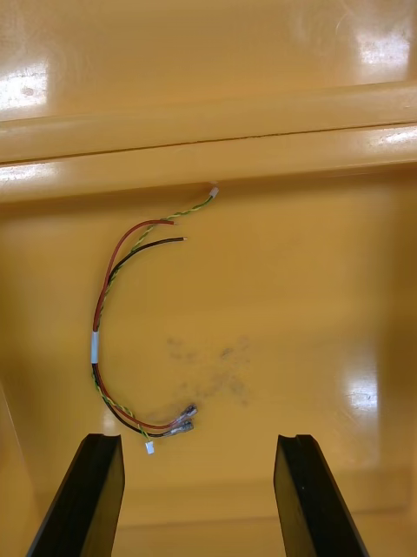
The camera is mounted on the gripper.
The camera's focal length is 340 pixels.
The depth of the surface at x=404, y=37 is 182 millimeters.
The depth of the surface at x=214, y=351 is 234 millimeters.
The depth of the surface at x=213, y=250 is 214 millimeters.
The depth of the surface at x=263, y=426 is 253 millimeters.
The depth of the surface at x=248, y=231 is 211 millimeters.
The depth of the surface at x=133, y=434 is 253 millimeters.
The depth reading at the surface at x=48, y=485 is 267 millimeters.
